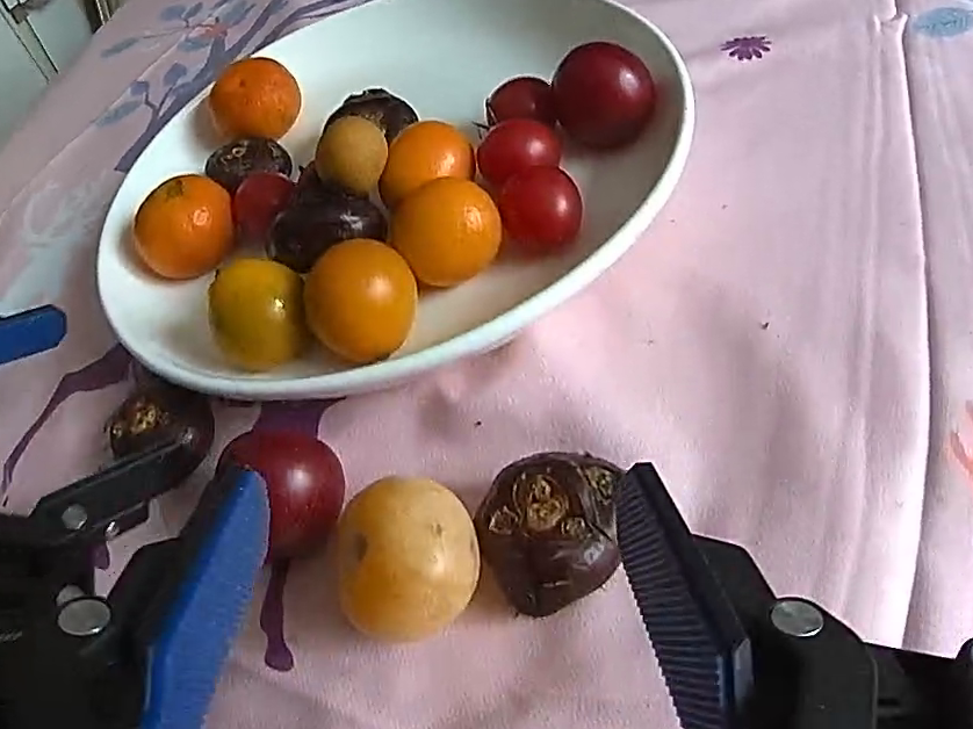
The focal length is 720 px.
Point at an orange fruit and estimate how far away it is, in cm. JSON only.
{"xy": [449, 231], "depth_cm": 23.2}
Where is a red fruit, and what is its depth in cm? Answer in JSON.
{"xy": [301, 471], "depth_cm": 19.1}
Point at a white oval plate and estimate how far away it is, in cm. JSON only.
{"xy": [449, 42], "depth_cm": 35.6}
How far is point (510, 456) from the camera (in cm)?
20.7
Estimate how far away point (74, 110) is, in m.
0.497
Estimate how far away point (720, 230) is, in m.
0.242
